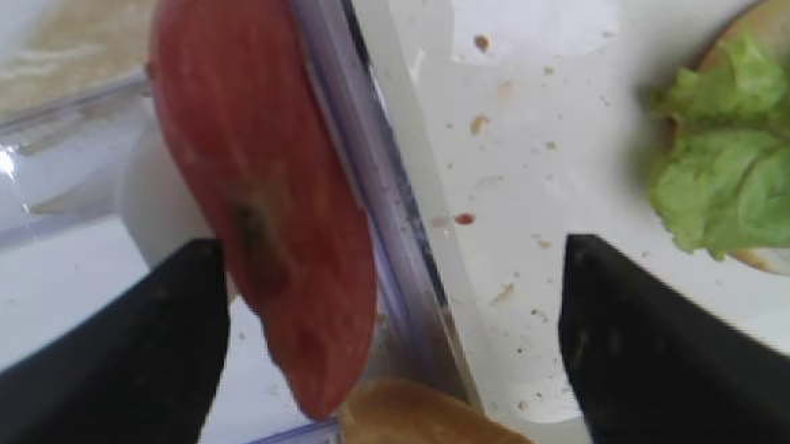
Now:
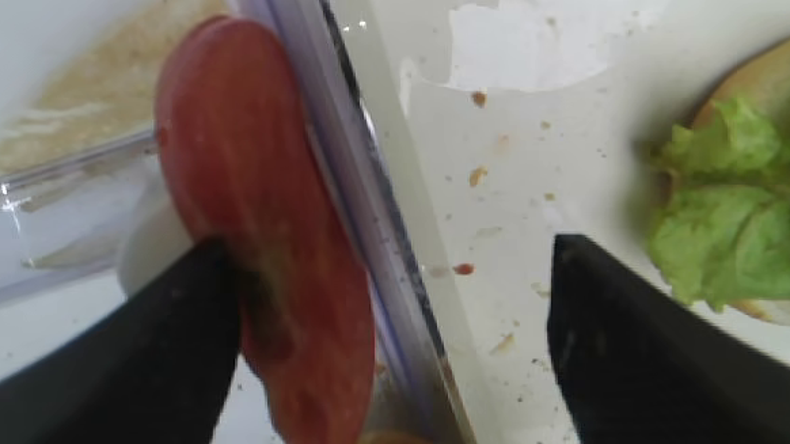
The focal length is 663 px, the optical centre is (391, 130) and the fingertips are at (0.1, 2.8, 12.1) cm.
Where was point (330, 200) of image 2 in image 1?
[330, 140]
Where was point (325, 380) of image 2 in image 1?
[324, 315]
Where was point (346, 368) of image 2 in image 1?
[347, 305]
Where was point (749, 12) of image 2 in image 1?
out of view
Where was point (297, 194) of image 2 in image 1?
[297, 127]
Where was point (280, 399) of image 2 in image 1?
[277, 333]
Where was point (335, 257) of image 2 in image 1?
[335, 196]
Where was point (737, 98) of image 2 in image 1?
[745, 38]
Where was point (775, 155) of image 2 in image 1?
[782, 97]
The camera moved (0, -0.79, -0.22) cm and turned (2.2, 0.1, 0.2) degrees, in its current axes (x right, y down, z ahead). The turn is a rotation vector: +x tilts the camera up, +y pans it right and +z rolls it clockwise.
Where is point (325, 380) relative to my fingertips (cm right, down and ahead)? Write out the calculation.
Match in image 1: (324, 315)
Lens distortion: small
Corrected for the turn = (324, 315) rotated by (-2.2, -0.1, -0.2) degrees = (323, 343)
Shift in y = 343 - 380 = -37 px
Pixels from centre = 343 - 130 = 213 px
Depth = (focal length · move down - pixels from centre · move ahead) / shift = (663 · (-0.79) - 213 · (-0.22)) / (-37) = (-523.77 - (-46.86)) / (-37) = -476.91 / (-37) = 12.9 cm
Right of the camera = (x - centre x) · depth / focal length = (325 - 391) · 12.9 / 663 = -1.3 cm
Down from the camera = (y - centre y) · depth / focal length = (380 - 130) · 12.9 / 663 = 4.9 cm
Offset = (right, down, depth) - fingertips = (-1.3, 4.9, 12.9) - (0.1, 2.8, 12.1) = (-1.4, 2.1, 0.8) cm
Is that point where the fingertips would close? no
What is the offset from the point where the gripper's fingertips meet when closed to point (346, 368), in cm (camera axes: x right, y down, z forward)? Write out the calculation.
Match in image 1: (347, 305)
Lens distortion: small
Corrected for the turn = (347, 305) rotated by (-2.2, -0.1, -0.2) degrees = (346, 333)
Shift in y = 333 - 368 = -35 px
Pixels from centre = 333 - 130 = 203 px
Depth = (focal length · move down - pixels from centre · move ahead) / shift = (663 · (-0.79) - 203 · (-0.22)) / (-35) = (-523.77 - (-44.66)) / (-35) = -479.11 / (-35) = 13.7 cm
Right of the camera = (x - centre x) · depth / focal length = (346 - 391) · 13.7 / 663 = -0.9 cm
Down from the camera = (y - centre y) · depth / focal length = (368 - 130) · 13.7 / 663 = 4.9 cm
Offset = (right, down, depth) - fingertips = (-0.9, 4.9, 13.7) - (0.1, 2.8, 12.1) = (-1.0, 2.1, 1.6) cm
Is that point where the fingertips would close? no
